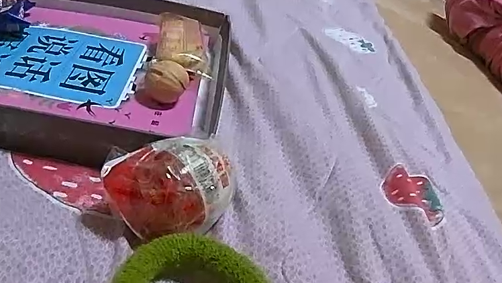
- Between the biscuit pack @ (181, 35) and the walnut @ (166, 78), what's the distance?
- around 76 millimeters
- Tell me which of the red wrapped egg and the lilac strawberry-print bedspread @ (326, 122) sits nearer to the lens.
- the red wrapped egg
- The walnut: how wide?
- around 32 millimeters
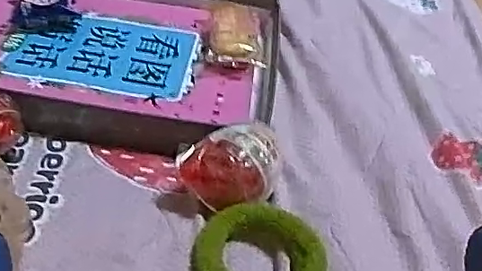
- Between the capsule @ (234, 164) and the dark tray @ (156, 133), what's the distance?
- around 80 millimeters
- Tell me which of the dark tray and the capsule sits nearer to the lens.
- the capsule
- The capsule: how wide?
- around 65 millimeters
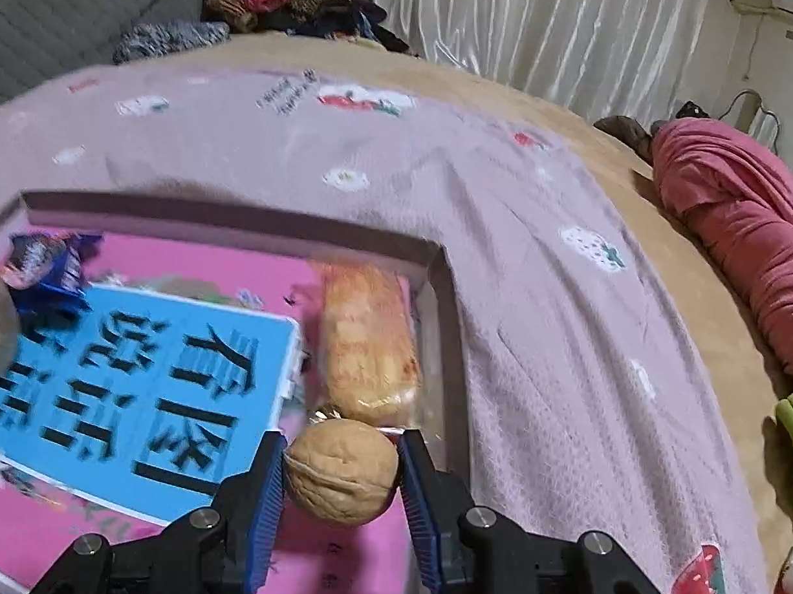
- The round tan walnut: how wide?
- around 33 millimeters
